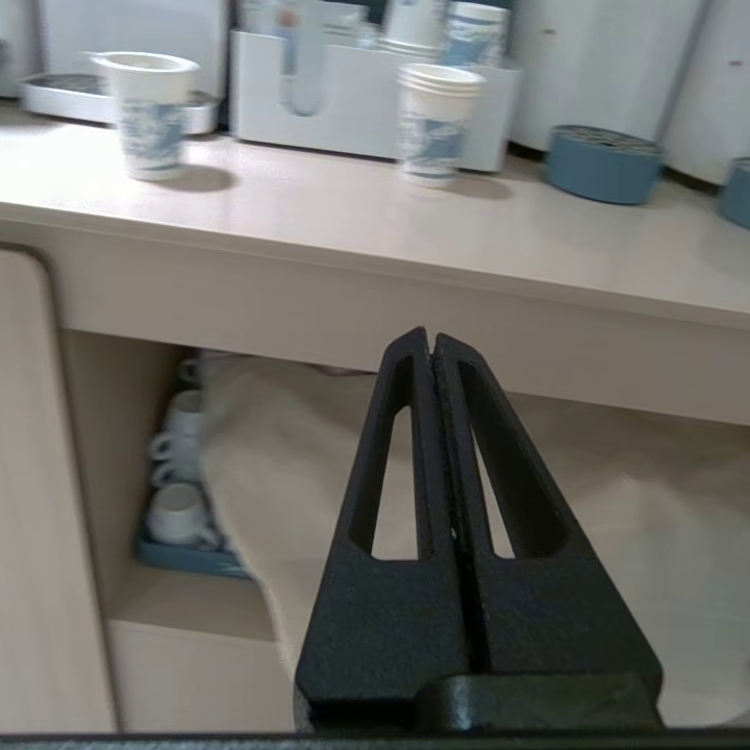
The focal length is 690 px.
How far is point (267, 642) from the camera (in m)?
0.783
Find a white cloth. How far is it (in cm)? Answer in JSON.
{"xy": [666, 477], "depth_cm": 77.7}
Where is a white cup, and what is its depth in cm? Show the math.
Location: (179, 527)
Endpoints: (181, 546), (190, 484)
Apparent span = √((190 − 181)² + (546 − 484)²) = 63 px
Actual span ≈ 7.5 cm
Distance = focal length × actual span / apparent span = 690 × 7.5 / 63 = 82.1 cm
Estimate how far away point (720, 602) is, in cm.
79.1
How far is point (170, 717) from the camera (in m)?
0.881
